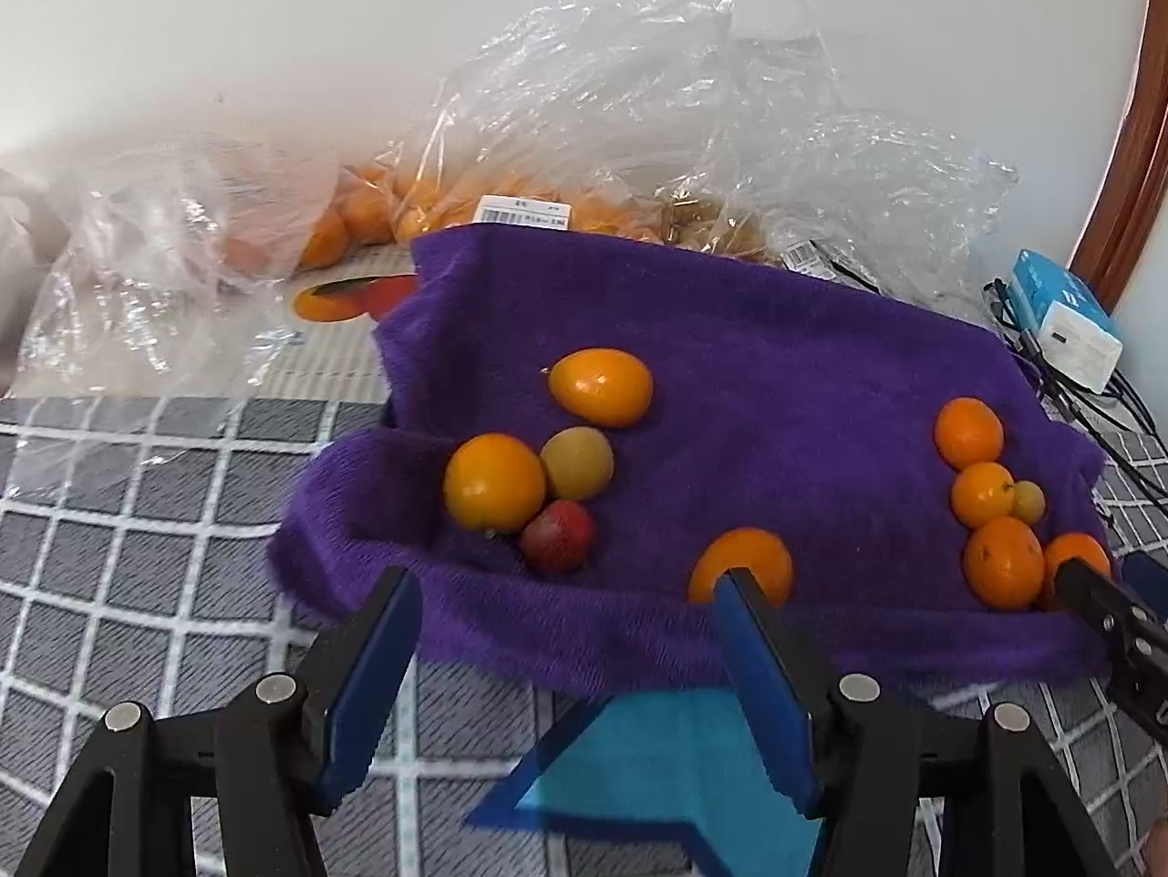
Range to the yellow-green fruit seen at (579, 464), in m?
0.192
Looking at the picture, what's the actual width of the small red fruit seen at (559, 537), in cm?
2.6
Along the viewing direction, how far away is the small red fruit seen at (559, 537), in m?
0.175
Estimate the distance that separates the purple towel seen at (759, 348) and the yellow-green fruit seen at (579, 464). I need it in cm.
14.7
